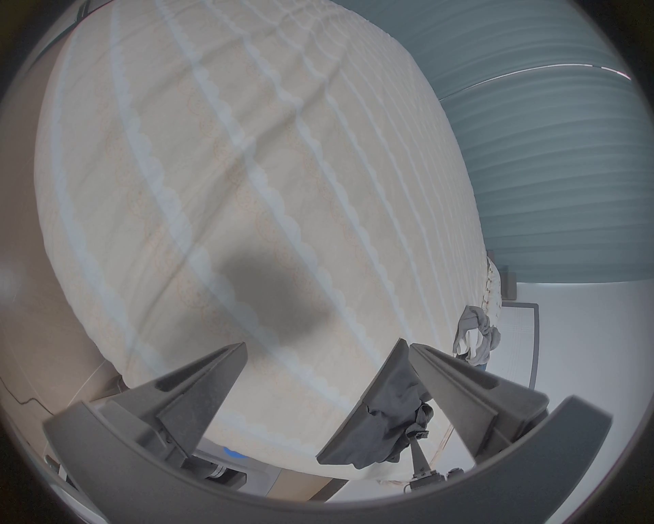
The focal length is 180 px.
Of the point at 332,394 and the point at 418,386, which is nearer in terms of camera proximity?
the point at 332,394

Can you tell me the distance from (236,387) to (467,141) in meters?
1.703

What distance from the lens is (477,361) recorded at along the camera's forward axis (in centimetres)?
41.3

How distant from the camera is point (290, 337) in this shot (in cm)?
15.2

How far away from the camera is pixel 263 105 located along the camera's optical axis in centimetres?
13.5

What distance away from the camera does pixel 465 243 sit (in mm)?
565

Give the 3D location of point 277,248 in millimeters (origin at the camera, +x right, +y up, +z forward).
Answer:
(-42, 11, 147)

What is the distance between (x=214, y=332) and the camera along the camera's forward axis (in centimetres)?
11.4

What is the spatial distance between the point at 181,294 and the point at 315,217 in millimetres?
133

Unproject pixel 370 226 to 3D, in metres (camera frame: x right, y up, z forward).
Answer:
(0.055, 0.045, 0.220)

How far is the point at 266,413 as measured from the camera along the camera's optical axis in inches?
5.16

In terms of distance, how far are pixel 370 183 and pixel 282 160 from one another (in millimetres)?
126

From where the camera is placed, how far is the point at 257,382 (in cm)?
12.9

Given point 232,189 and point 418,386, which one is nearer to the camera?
point 232,189

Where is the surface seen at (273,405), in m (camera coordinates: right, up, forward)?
(-0.050, -0.137, 0.136)

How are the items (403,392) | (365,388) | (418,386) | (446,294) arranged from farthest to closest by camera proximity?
(446,294) → (418,386) → (403,392) → (365,388)

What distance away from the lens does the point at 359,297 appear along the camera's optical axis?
8.11 inches

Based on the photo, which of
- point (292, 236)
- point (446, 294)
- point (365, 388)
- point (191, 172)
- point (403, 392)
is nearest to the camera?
point (191, 172)

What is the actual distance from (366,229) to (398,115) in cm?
31.0

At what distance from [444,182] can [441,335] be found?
1.439ft

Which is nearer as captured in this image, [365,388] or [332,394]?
[332,394]

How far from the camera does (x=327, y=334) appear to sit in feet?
0.580

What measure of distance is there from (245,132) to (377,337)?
0.280m
